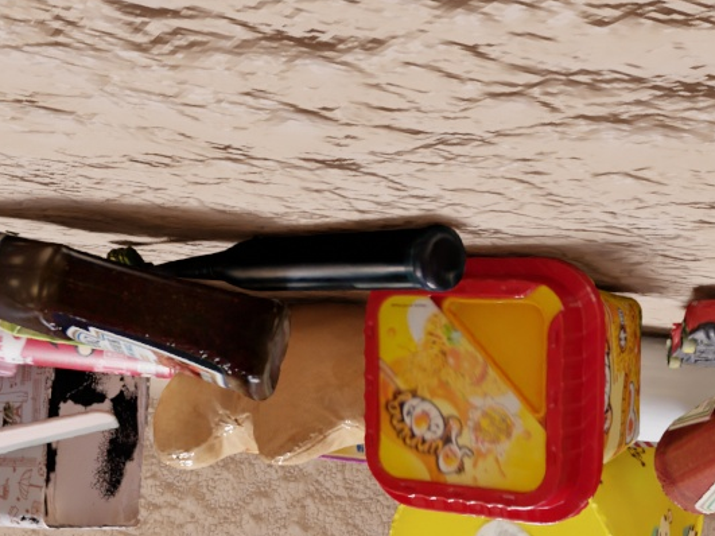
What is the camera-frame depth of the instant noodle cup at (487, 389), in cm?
58.2
